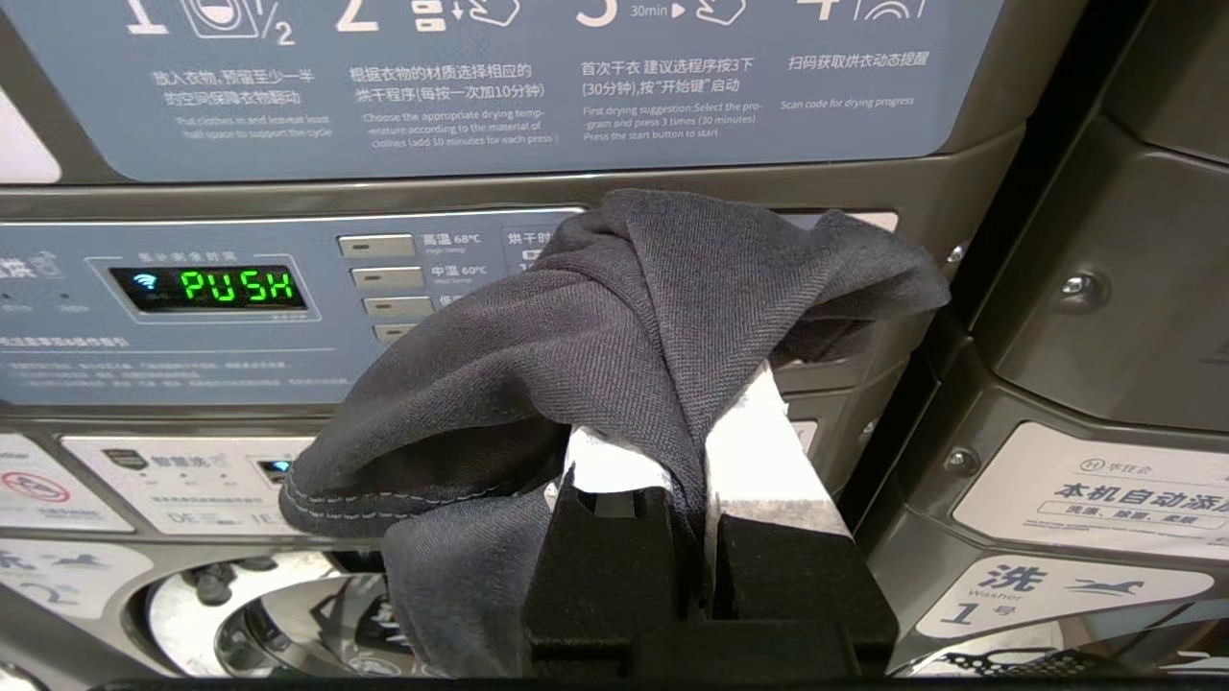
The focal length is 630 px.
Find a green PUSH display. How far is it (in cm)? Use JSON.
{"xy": [235, 286], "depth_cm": 24.3}
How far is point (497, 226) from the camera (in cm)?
22.5
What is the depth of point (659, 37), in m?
0.182
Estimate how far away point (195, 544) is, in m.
0.407
